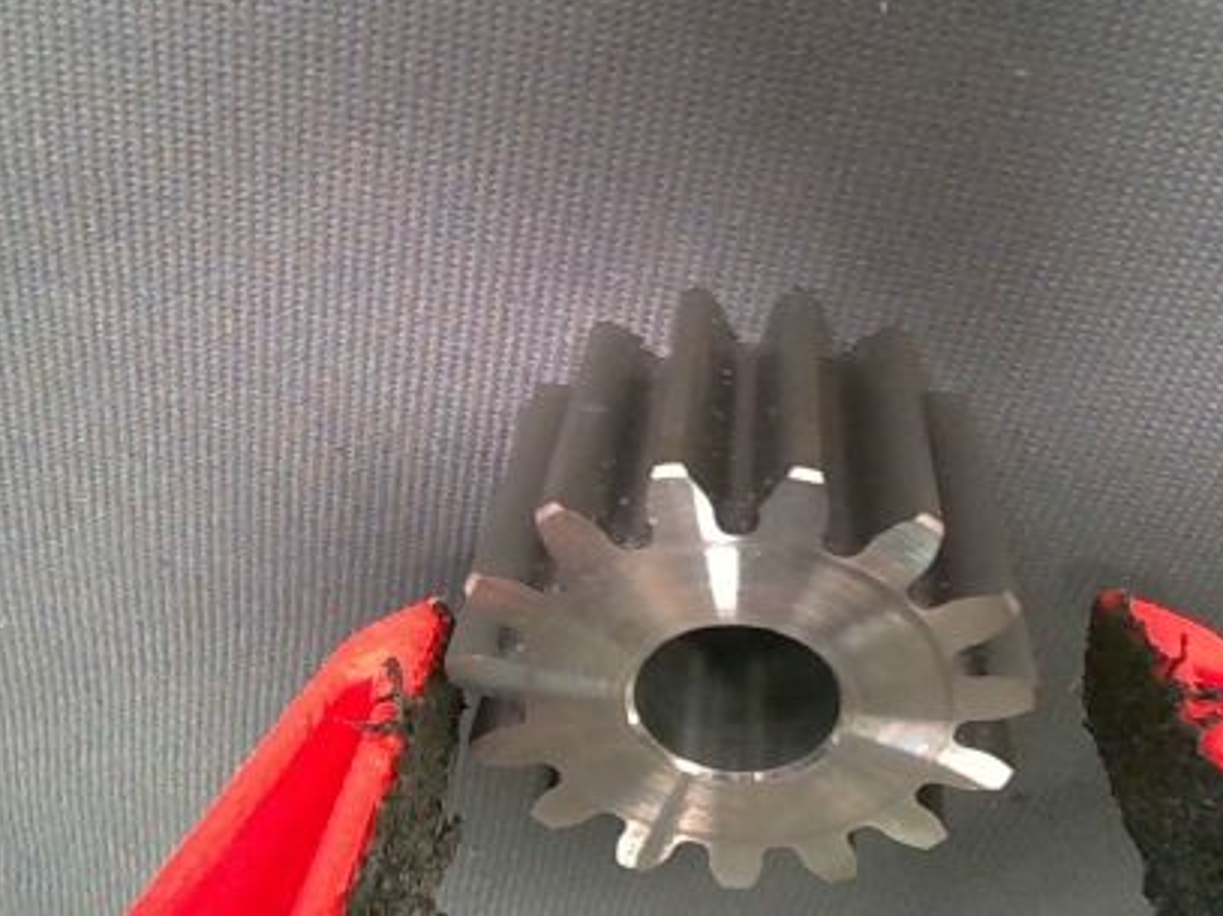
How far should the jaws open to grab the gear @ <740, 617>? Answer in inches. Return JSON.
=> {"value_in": 1.5}
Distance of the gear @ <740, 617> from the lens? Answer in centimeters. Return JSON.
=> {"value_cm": 7.8}
